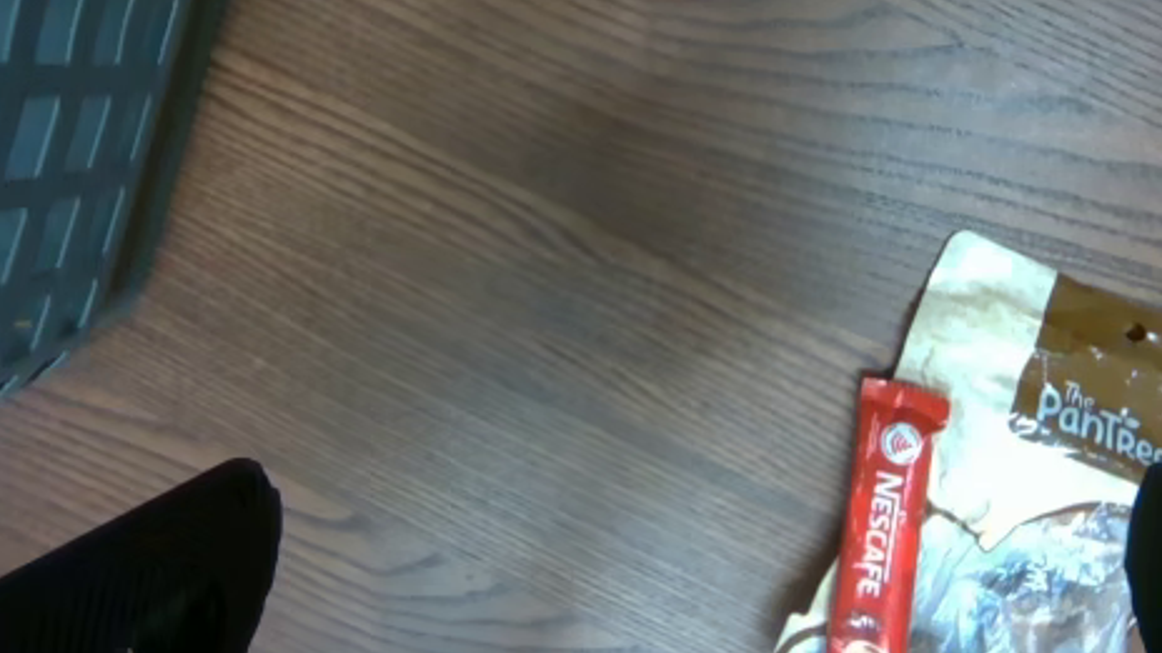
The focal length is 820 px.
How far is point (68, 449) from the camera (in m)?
0.35
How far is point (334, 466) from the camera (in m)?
0.35
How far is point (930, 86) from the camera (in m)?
0.31
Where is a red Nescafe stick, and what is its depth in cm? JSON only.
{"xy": [900, 409], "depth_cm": 30.9}
